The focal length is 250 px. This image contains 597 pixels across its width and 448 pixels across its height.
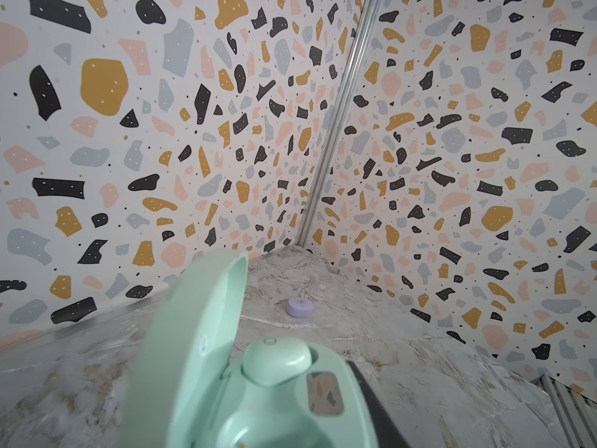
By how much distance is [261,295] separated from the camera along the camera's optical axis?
22.38 inches

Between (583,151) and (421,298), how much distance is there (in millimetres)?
468

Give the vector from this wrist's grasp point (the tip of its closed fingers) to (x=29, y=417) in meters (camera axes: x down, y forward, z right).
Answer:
(0.145, 0.161, -0.294)

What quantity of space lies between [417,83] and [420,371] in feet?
2.210

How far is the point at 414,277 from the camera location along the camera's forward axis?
76.8 centimetres

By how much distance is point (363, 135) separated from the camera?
0.801 metres

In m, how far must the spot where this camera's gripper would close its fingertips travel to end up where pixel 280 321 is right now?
0.445

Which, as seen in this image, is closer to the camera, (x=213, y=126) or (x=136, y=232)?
(x=136, y=232)

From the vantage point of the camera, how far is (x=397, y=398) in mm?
433

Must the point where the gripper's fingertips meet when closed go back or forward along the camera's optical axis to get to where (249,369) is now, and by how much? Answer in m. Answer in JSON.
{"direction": "back", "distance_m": 0.020}

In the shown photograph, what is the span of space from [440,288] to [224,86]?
73.2 cm

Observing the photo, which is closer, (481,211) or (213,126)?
(213,126)

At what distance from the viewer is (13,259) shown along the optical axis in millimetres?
300

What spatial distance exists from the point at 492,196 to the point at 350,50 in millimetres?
532

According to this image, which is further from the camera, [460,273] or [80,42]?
[460,273]

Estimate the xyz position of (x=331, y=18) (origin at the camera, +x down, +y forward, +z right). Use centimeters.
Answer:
(-46.3, 63.4, 7.8)

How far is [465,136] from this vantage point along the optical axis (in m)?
0.682

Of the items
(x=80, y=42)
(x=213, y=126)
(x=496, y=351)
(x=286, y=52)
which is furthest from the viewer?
(x=496, y=351)

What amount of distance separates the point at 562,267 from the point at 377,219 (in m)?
0.428

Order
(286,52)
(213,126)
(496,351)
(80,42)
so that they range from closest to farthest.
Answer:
(80,42), (213,126), (286,52), (496,351)

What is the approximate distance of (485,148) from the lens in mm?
664

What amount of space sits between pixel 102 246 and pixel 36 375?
173 mm

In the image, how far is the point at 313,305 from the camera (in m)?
0.554

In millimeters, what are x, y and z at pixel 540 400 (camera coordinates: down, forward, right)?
(355, 548, 518)

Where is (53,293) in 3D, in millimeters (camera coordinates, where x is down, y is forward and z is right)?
(96, 349, -364)

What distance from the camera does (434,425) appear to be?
1.343 feet

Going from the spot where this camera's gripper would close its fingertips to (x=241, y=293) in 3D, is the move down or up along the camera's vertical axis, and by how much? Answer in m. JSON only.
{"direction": "up", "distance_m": 0.031}
